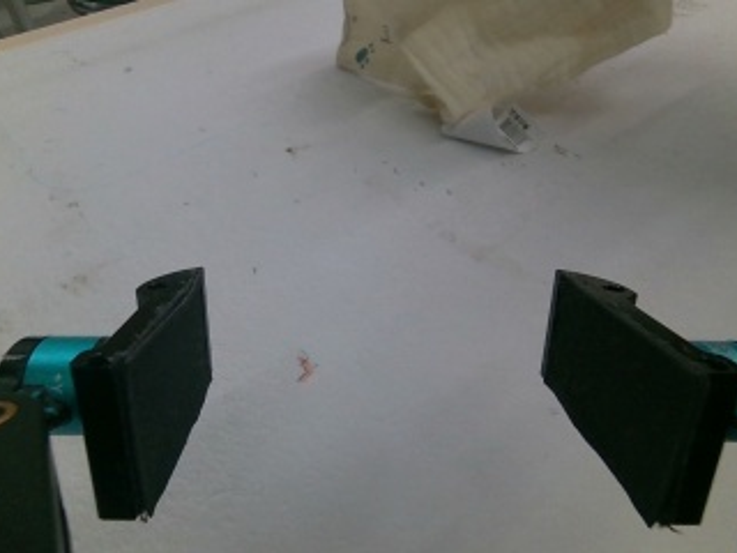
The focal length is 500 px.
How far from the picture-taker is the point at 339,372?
0.182 meters

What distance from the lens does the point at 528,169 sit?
0.269m

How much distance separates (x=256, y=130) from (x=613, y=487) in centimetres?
24.2

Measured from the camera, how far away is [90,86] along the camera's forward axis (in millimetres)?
317

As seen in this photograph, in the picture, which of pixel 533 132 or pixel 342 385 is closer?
pixel 342 385

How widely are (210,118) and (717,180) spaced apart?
0.911 feet

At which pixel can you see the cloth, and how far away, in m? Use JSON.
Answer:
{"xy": [496, 51], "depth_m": 0.279}

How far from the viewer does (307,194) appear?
249mm

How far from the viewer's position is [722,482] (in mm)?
163

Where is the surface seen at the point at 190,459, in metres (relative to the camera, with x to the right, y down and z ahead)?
(-0.058, 0.059, 0.157)

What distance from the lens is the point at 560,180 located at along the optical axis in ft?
0.862

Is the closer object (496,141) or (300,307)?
(300,307)

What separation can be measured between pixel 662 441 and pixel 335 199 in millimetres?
193

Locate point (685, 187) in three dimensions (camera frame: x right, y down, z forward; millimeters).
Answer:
(158, -45, 263)

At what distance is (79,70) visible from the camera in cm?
33.1

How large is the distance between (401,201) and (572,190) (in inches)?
3.40

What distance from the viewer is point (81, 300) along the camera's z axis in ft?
0.651

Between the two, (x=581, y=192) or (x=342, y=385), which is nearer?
(x=342, y=385)
